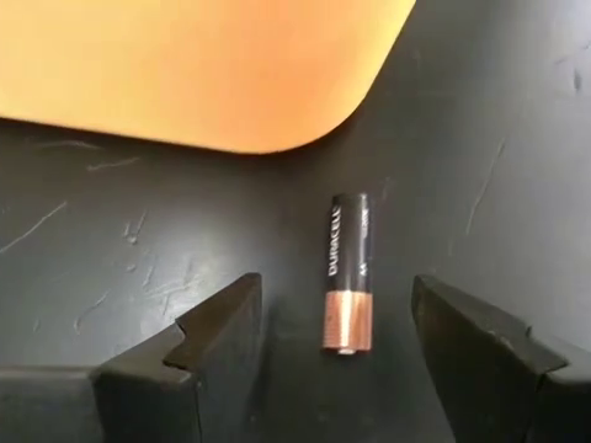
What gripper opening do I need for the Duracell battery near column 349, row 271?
0.5 in
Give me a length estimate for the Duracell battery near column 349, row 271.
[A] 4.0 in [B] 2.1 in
[B] 2.1 in
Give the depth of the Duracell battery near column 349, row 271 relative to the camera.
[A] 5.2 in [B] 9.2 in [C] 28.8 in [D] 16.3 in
[A] 5.2 in
